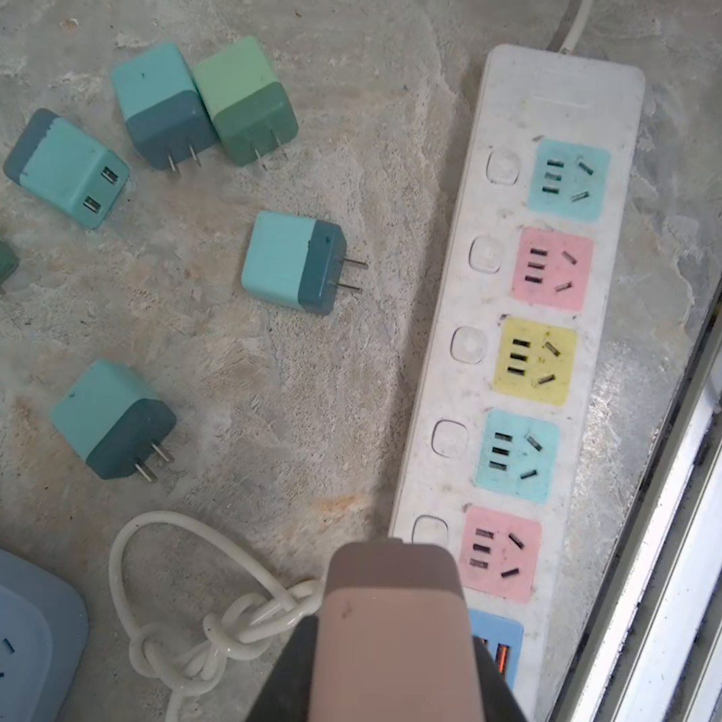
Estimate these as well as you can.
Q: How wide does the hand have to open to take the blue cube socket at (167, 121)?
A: 4.1 cm
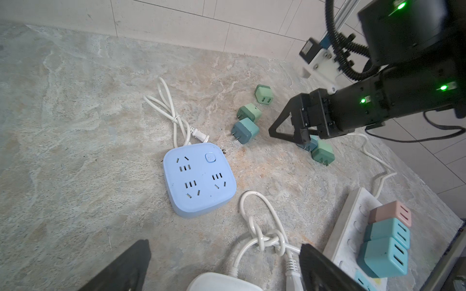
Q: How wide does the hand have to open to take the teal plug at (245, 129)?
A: 4.6 cm
